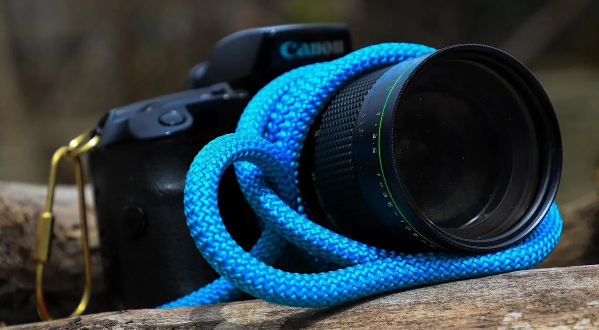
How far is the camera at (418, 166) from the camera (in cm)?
68.5
